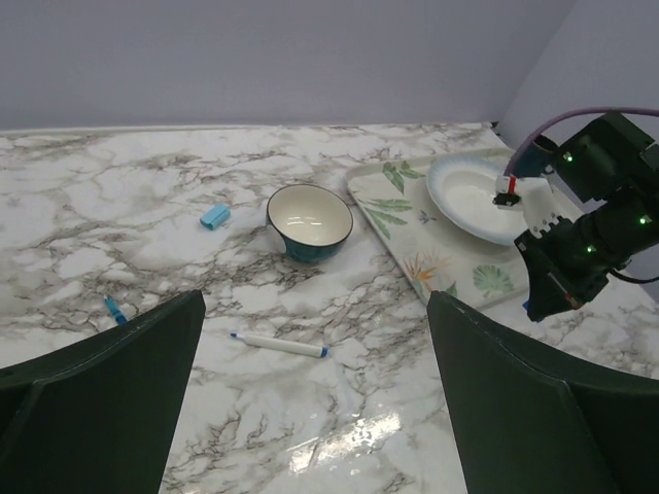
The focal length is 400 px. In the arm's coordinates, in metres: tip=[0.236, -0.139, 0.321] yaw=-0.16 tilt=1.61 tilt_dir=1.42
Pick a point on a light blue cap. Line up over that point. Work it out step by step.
Light blue cap: pixel (214, 216)
Spot straight below the gripper: (245, 487)
Offset right in the image ≈ -0.089 m
Offset up in the image ≈ 0.319 m
Image right, in the arm's axes = (cos(yaw), sin(yaw)) = (cos(-0.16), sin(-0.16)) = (0.987, -0.159)
Image up, in the arm's axes = (-sin(yaw), cos(yaw)) = (0.159, 0.987)
Move = offset right × image right + offset up × image up = -0.089 × (0.987, -0.159) + 0.319 × (0.159, 0.987) = (-0.037, 0.329) m
Goal = tip + move = (0.236, -0.139) + (-0.037, 0.329) = (0.199, 0.190) m
Distance to move = √((-0.037)² + 0.329²) = 0.331 m
Lined up before moving (within 0.02 m)? 0.331 ≥ 0.02, so no
